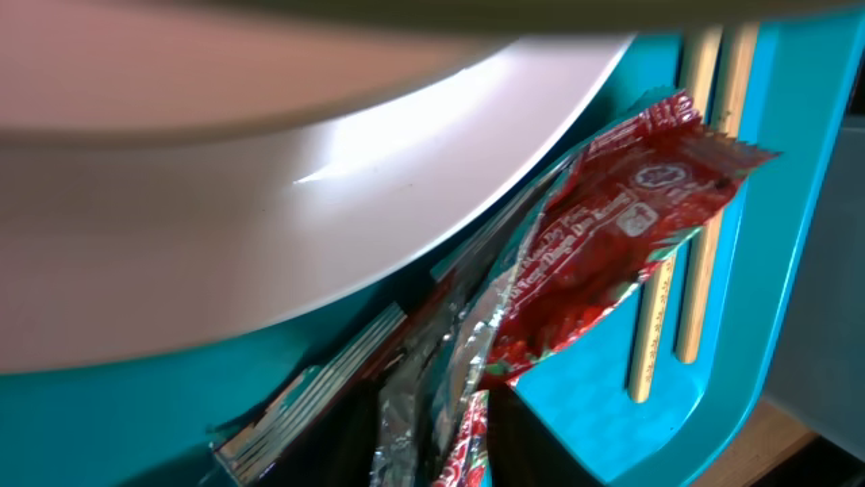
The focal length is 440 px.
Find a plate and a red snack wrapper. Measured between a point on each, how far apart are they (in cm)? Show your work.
Plate: pixel (176, 244), depth ≈ 7.0 cm
Red snack wrapper: pixel (662, 169), depth ≈ 7.7 cm
Difference in the image plane ≈ 8.3 cm
Depth difference = 7.7 - 7.0 = 0.7 cm
Straight-line distance = sqrt(difference in the image plane^2 + depth difference^2) = sqrt(8.3^2 + 0.7^2) = 8.3 cm
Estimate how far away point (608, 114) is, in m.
0.111
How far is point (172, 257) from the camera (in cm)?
7.0
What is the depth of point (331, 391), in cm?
10.0
